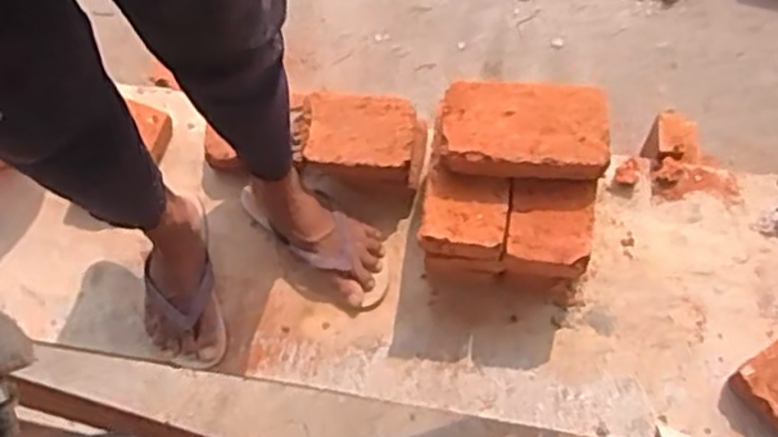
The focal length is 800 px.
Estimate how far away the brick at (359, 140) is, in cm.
109.1
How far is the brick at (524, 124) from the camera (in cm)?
97.8
